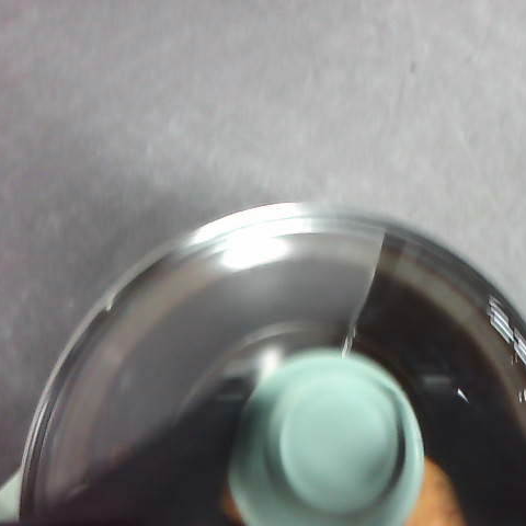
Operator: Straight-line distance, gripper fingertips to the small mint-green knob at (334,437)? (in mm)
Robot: Close to 17 millimeters.
